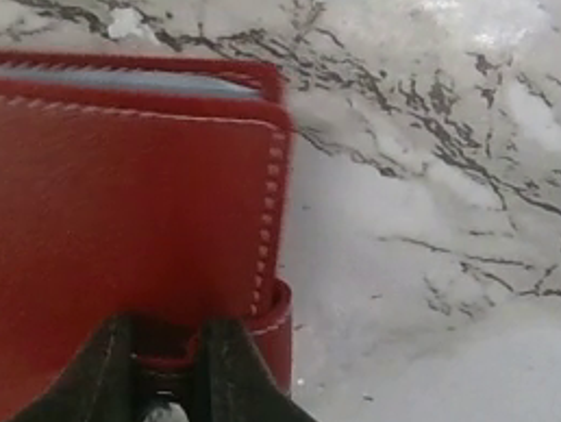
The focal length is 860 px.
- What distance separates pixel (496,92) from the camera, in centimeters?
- approx. 16.3 cm
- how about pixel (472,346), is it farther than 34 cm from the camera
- no
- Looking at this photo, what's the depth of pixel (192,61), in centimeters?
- approx. 15.8 cm
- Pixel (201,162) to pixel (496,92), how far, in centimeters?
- approx. 6.0 cm
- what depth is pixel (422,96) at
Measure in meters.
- approx. 0.163 m
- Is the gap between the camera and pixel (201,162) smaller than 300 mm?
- yes
